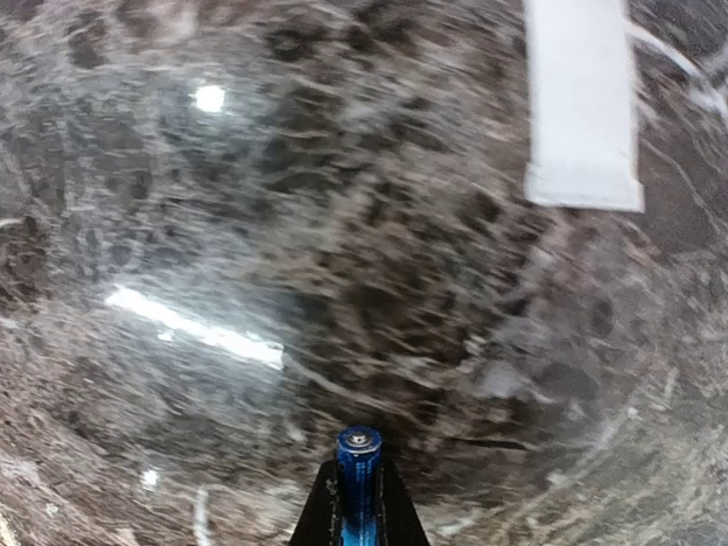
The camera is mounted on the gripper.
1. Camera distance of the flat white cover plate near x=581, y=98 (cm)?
6.9 cm
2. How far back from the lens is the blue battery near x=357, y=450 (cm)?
8.4 cm
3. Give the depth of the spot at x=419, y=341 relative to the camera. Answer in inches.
3.4 in
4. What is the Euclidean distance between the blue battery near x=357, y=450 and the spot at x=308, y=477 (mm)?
24 mm
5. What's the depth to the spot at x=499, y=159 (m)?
0.075 m
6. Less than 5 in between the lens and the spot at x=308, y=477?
yes
